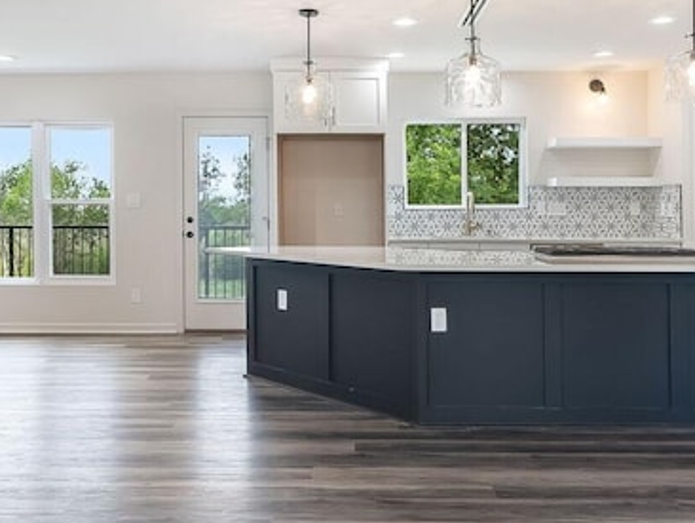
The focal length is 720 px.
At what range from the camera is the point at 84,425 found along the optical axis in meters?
4.05

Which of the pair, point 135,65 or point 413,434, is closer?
point 413,434

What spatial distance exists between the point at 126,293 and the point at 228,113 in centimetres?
197

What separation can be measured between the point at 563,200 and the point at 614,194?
1.55 feet

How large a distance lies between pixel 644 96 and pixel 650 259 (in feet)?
10.4

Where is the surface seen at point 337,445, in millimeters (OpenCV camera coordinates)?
(-45, 896, 3613)

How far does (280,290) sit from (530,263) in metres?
1.79

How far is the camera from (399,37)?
531cm

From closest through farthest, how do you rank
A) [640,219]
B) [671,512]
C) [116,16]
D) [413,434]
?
[671,512]
[413,434]
[116,16]
[640,219]

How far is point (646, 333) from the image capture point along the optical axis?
12.3 feet

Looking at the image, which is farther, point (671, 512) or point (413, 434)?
point (413, 434)

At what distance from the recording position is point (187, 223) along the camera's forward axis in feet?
22.8

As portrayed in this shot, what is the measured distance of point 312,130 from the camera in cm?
627

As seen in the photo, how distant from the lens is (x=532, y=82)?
6.57 metres

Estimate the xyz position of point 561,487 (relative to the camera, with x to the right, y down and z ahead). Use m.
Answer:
(0.89, 0.93, 3.01)

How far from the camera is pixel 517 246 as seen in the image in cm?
637

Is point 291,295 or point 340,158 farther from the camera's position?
point 340,158

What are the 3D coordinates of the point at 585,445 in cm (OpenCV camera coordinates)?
(117, 90, 354)

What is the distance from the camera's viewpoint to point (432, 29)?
5046 mm

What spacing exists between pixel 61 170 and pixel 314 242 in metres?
2.55

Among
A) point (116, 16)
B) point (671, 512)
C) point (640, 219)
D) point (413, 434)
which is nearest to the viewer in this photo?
point (671, 512)

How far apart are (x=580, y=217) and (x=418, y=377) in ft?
11.1

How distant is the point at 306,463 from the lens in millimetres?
3377
